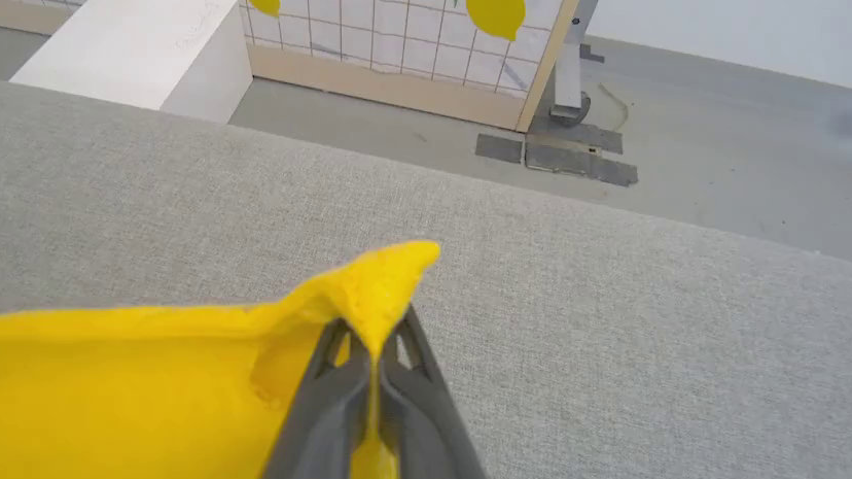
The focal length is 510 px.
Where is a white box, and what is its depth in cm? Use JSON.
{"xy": [144, 50], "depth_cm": 68.9}
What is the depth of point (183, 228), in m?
0.266
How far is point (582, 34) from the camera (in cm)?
80.7
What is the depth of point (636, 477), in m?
0.204
